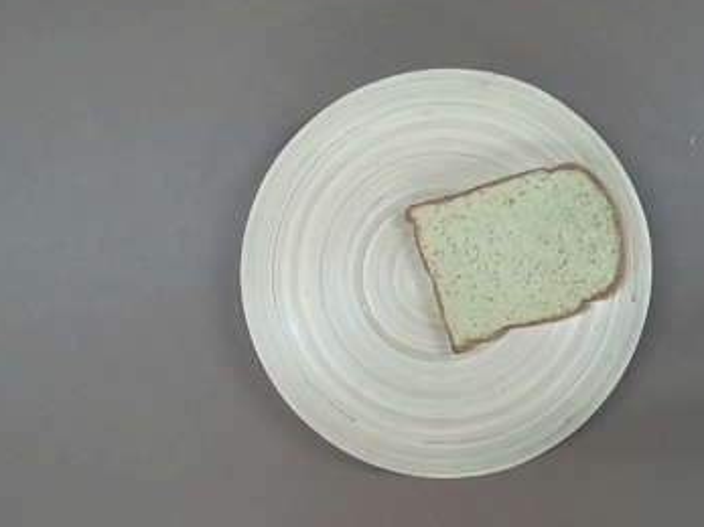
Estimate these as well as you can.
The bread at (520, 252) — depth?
about 22.6 in
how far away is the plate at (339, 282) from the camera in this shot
about 23.9 in
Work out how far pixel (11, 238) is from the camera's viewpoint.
about 25.1 in
